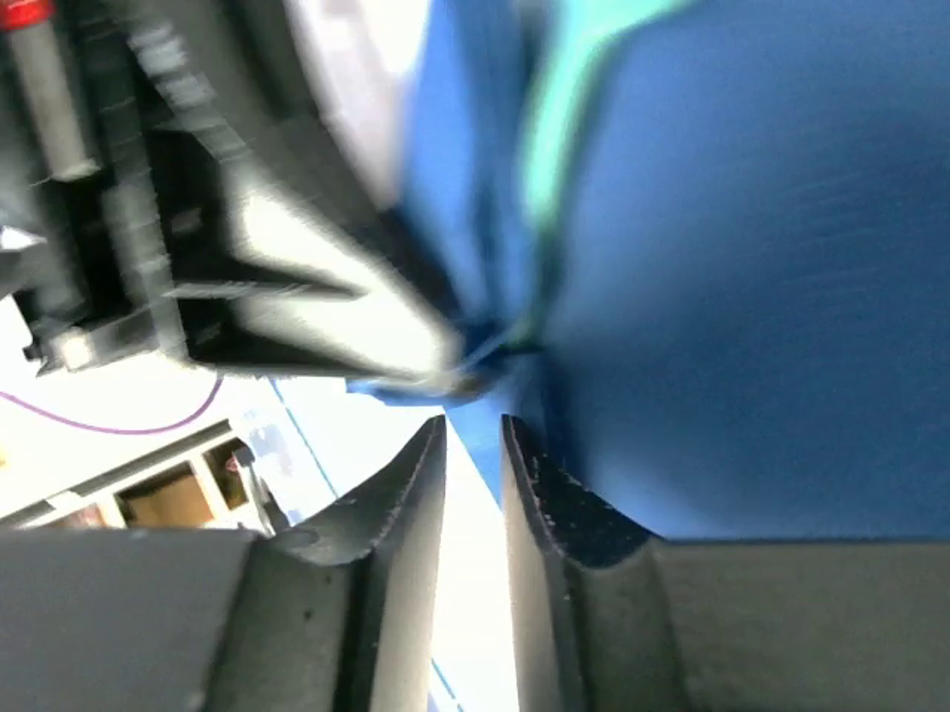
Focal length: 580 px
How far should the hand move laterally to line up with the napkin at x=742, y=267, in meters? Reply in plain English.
The left/right displacement of the napkin at x=742, y=267 relative to the tool tip is 0.05 m right.

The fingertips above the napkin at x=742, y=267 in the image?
No.

